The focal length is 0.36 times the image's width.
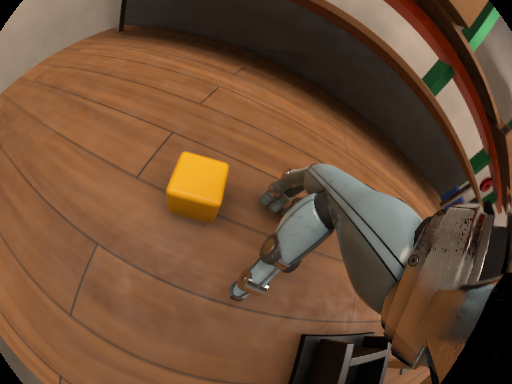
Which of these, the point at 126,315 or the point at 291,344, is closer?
the point at 126,315

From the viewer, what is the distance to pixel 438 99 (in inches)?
52.67

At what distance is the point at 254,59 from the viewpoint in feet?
1.885

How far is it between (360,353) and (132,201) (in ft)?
1.138

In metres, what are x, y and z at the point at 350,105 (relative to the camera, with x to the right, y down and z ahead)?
(0.440, -0.403, 0.703)

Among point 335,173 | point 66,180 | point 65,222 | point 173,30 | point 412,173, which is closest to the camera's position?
point 335,173

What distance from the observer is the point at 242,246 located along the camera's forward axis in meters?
0.217

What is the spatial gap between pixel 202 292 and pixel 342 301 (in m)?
0.207

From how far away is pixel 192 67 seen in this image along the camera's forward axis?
0.392 m

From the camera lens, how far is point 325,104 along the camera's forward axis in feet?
1.876

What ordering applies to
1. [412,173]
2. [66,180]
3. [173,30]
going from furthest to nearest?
[412,173]
[173,30]
[66,180]

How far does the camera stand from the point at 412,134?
0.678 m

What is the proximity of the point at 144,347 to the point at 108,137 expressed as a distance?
0.291 metres

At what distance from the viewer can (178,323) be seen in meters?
0.144

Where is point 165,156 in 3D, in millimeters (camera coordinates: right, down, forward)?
(-130, -51, 237)

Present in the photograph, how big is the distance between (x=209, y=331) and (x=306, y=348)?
0.398 ft

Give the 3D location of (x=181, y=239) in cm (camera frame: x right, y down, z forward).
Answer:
(-8.6, 5.5, 19.3)

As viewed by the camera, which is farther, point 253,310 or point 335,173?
point 253,310

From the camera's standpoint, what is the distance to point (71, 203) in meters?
0.148

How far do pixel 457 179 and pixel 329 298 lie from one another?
1.443 m

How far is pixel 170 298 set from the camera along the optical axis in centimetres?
15.5

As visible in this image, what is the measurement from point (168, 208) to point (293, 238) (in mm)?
151

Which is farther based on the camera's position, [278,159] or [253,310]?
[278,159]
